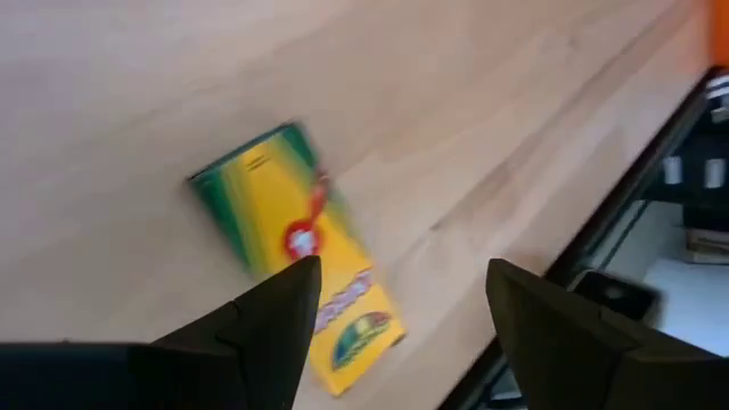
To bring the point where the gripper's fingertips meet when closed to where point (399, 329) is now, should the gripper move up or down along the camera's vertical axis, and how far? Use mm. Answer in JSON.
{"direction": "down", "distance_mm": 33}

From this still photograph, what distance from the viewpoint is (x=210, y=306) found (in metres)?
0.121

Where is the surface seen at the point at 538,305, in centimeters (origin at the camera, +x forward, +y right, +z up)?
(7.9, 3.6, -2.1)

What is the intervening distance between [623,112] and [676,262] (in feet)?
11.928

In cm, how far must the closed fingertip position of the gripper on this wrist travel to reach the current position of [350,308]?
4.2

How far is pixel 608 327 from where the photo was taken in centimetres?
6.5

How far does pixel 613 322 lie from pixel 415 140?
0.111 metres

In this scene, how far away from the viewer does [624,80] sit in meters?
0.275

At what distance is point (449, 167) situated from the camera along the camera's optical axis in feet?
0.583

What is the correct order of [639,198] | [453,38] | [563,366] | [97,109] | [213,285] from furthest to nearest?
[639,198] > [453,38] > [213,285] > [97,109] > [563,366]

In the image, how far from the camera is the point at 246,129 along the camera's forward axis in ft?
0.391

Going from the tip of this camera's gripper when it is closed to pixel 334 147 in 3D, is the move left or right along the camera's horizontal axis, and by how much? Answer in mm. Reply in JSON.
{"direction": "left", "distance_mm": 23}

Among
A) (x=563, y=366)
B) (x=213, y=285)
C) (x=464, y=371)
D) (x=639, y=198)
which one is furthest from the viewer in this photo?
(x=639, y=198)

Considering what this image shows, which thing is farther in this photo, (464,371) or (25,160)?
(464,371)

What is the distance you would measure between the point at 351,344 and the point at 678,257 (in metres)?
3.902

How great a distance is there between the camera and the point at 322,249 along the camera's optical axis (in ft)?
0.430

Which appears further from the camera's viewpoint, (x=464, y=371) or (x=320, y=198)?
(x=464, y=371)

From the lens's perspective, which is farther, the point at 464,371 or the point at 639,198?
the point at 639,198

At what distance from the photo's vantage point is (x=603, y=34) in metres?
0.245

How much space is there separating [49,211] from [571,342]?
0.408 feet

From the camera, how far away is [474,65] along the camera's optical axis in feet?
0.580

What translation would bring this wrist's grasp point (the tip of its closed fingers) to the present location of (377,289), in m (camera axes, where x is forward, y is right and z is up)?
(0.039, -0.006, -0.013)

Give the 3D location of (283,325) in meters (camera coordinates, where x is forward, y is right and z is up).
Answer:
(0.074, -0.017, -0.024)

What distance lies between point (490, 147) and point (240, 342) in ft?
0.551

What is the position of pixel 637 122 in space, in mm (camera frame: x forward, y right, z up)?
(300, 222, 71)

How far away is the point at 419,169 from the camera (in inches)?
6.56

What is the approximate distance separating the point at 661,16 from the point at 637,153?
0.361 ft
